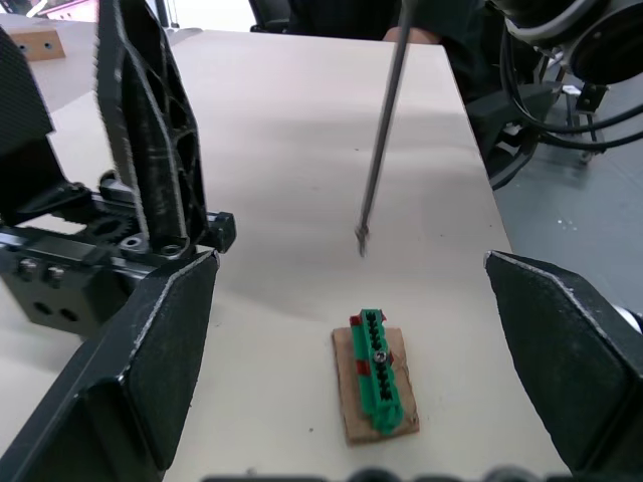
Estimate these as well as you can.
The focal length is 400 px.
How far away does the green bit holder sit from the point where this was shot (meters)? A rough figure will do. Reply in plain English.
Along the camera's viewing axis, the green bit holder is 0.15 m out.
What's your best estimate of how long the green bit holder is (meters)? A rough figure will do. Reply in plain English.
The overall length of the green bit holder works out to 0.05 m.
